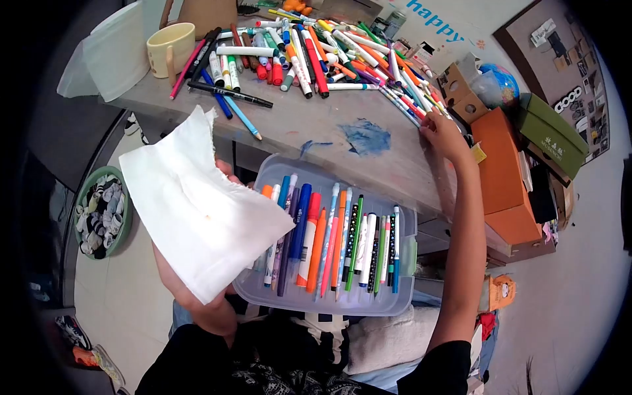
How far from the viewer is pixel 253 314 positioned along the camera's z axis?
40.6cm

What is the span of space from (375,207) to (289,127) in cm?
20.3

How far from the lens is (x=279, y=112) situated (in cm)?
26.6

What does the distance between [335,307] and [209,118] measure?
0.932 feet

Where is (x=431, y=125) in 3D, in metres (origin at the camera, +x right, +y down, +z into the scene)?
(0.229, -0.176, 0.384)

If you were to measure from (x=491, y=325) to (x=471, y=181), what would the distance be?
119.9 cm

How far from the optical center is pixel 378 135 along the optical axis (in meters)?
0.330

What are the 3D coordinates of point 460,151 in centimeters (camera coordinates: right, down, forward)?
(22.8, -9.3, 28.8)

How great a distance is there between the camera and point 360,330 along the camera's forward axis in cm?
50.5

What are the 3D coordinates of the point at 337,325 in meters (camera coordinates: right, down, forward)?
(0.021, 0.307, 0.449)

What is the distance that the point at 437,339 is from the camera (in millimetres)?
242

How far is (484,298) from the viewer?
79.9cm

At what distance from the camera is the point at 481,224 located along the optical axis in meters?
0.270

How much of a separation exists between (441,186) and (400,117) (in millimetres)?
168

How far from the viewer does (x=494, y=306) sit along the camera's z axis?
751 mm

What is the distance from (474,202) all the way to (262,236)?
320 mm

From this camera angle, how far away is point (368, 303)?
29.3cm

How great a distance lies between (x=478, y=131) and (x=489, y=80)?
0.590ft
